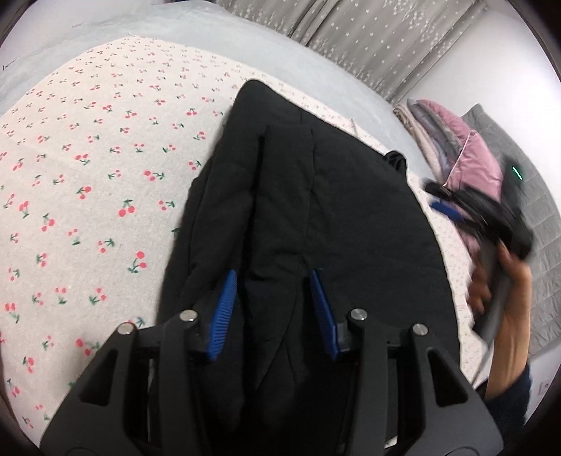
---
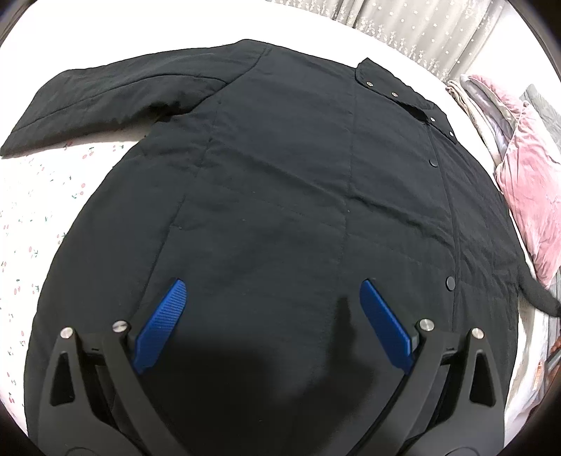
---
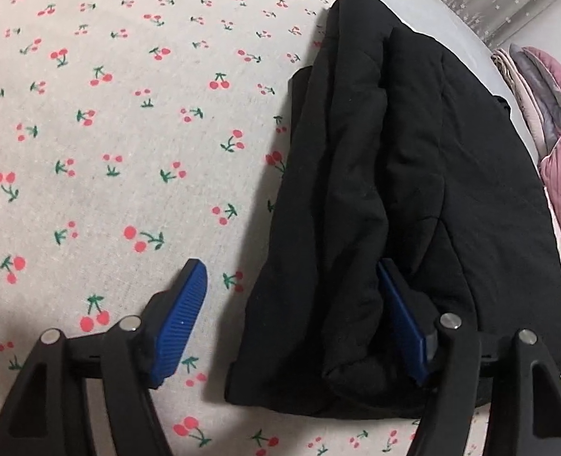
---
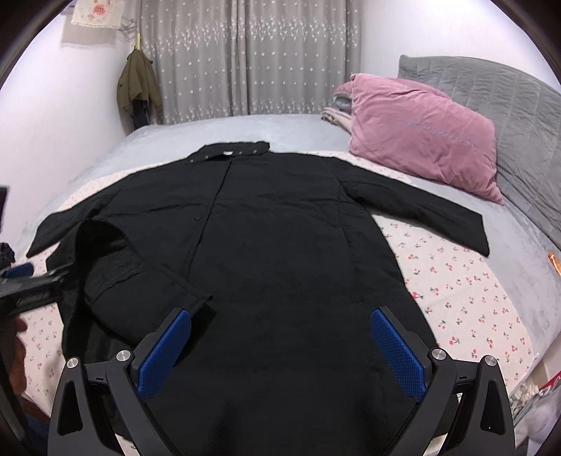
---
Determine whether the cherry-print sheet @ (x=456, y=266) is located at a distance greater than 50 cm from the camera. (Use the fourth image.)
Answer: no
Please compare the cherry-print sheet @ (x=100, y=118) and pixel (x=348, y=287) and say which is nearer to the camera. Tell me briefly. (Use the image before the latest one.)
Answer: Going with pixel (x=348, y=287).
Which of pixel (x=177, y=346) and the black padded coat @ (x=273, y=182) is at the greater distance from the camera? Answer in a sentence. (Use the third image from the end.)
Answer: I think the black padded coat @ (x=273, y=182).
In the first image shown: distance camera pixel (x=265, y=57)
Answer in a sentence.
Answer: Its depth is about 50.7 cm.
